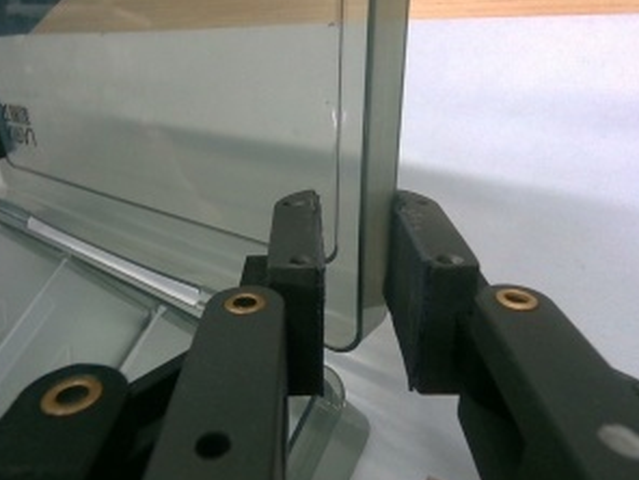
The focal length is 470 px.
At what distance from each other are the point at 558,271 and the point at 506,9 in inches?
6.00

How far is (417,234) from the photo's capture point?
88 millimetres

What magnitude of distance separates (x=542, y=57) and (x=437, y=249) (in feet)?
0.41

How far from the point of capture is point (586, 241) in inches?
5.07

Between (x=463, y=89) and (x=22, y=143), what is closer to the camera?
(x=463, y=89)

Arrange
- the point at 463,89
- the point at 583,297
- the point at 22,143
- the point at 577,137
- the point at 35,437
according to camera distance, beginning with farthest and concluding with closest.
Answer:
the point at 22,143 > the point at 463,89 > the point at 577,137 > the point at 583,297 > the point at 35,437

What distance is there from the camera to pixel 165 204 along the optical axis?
177 mm

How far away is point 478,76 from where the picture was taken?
175 millimetres

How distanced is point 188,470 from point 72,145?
17.7 centimetres

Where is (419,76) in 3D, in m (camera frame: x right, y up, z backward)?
(0.040, 0.065, -0.188)

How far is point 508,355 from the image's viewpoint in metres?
0.06

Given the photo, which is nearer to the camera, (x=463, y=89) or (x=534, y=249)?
(x=534, y=249)

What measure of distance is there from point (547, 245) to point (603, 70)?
0.227 feet

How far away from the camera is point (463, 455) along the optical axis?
113 millimetres

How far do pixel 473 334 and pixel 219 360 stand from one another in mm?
40

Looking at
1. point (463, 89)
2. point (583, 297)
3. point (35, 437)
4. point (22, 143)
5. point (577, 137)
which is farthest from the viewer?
point (22, 143)

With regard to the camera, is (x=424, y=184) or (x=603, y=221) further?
(x=424, y=184)

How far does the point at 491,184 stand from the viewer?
0.15m

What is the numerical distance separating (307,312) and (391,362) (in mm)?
63

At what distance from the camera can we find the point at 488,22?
18.8 cm

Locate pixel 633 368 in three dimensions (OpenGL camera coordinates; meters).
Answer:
(0.074, -0.030, -0.109)

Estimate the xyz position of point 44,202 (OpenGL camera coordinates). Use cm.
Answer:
(-11.9, 1.6, -20.3)

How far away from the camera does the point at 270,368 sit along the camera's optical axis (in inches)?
2.31
